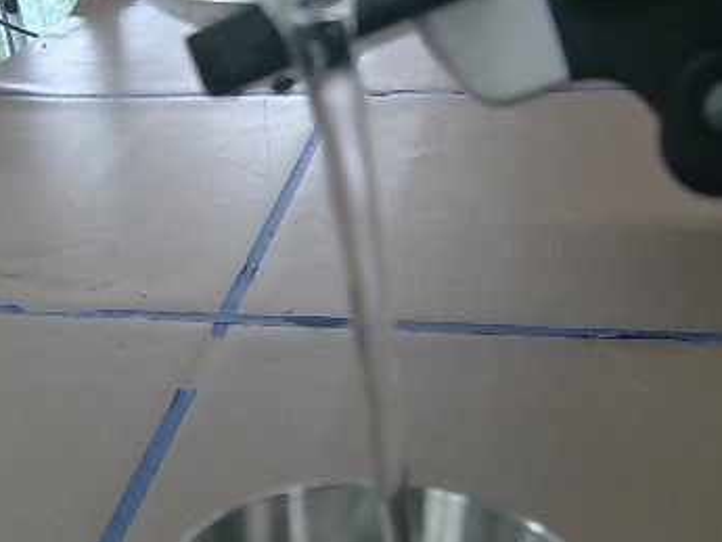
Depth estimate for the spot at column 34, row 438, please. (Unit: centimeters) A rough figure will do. 47 cm.
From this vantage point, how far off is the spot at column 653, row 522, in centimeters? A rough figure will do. 41 cm.
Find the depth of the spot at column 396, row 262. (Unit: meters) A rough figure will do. 0.62 m.
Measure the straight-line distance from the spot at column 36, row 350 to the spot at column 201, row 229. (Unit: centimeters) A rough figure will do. 17 cm.
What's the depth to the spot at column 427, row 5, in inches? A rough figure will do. 4 in.
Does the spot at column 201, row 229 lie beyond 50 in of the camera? No.
